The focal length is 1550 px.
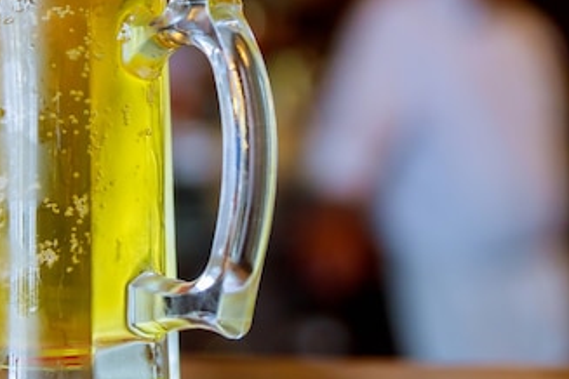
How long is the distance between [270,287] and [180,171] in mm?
455

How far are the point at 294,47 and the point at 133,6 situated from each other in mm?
4555

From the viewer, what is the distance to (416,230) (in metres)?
3.65

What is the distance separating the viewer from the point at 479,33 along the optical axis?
366 centimetres

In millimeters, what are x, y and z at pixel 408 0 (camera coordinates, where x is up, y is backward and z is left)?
(443, -3660, -290)

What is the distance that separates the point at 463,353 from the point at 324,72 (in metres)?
1.77

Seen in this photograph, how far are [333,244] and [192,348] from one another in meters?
0.57

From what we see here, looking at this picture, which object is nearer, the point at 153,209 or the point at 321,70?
the point at 153,209

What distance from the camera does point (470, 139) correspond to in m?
3.57

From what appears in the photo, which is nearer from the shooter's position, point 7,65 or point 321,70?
point 7,65

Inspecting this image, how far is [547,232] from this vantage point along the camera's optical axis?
3.64m

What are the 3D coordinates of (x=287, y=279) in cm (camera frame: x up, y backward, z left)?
(-24, -420, -1)

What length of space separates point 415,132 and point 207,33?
116 inches

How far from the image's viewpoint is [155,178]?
74cm

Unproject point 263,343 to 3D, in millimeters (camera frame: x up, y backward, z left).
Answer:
(-417, -4224, 57)

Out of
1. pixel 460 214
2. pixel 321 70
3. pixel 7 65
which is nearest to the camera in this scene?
pixel 7 65

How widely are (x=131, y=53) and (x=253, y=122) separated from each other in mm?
70

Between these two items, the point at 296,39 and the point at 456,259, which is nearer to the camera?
the point at 456,259

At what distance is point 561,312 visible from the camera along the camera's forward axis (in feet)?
12.1

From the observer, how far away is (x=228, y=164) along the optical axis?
69 centimetres

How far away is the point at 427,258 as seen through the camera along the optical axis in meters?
3.67

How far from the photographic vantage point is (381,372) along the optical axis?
1.00m

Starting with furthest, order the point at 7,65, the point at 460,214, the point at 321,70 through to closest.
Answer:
the point at 321,70, the point at 460,214, the point at 7,65
